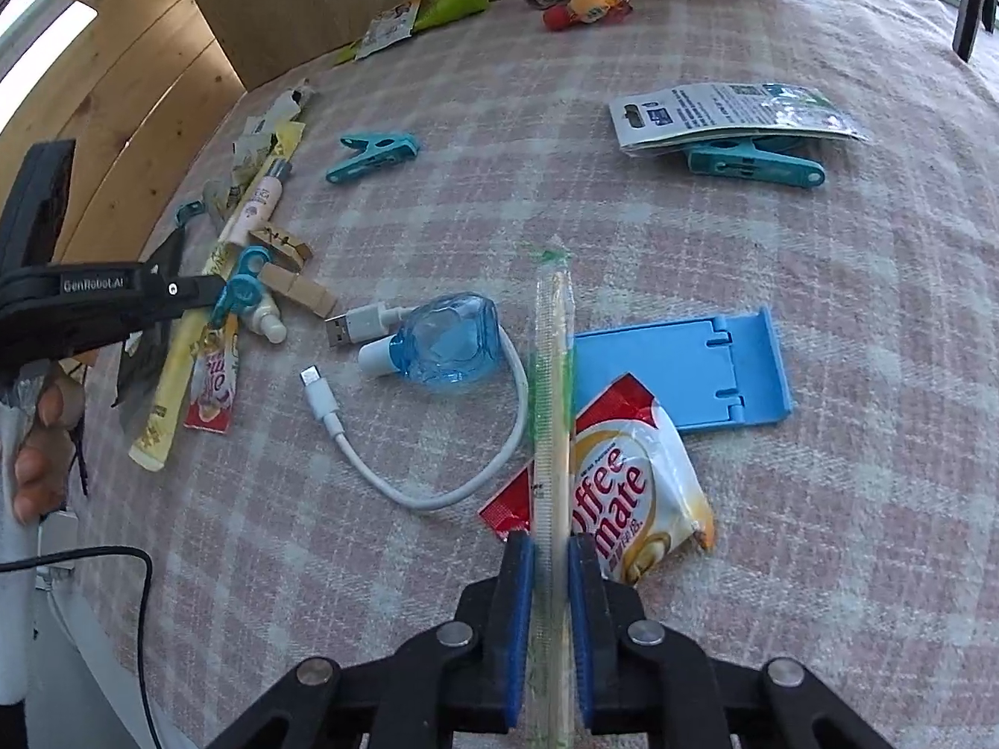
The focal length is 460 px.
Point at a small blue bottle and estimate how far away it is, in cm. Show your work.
Location: (446, 343)
Endpoints: (423, 305), (435, 389)
Span in pixels = sqrt((435 - 423)**2 + (389 - 305)**2) = 85 px
Real span ~ 3.0 cm
Depth = focal length * real span / span in pixels = 460 * 3.0 / 85 = 16.2 cm
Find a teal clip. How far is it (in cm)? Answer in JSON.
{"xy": [757, 159], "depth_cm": 13.8}
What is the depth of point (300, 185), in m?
0.226
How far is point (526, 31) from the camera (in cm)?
21.6
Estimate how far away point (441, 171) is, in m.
0.191
